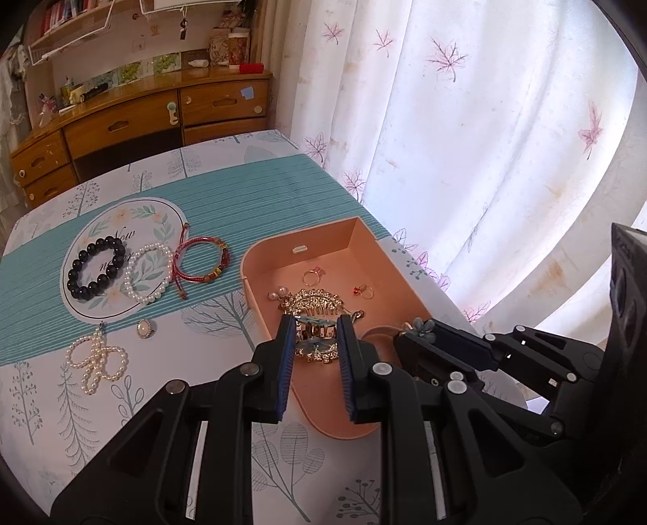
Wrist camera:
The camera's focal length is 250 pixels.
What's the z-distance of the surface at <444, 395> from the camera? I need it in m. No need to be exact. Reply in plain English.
Looking through the camera, the surface at <444, 395> is about 0.06 m away.
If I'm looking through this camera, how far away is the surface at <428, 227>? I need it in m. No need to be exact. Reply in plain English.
In camera coordinates, the surface at <428, 227> has a depth of 0.41 m.
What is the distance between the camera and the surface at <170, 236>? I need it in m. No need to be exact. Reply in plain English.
Relative to the camera, the surface at <170, 236> sits at a depth of 0.26 m.
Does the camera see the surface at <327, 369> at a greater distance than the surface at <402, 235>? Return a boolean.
false
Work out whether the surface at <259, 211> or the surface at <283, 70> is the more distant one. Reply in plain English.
Measured from the camera, the farther of the surface at <259, 211> and the surface at <283, 70> is the surface at <283, 70>.
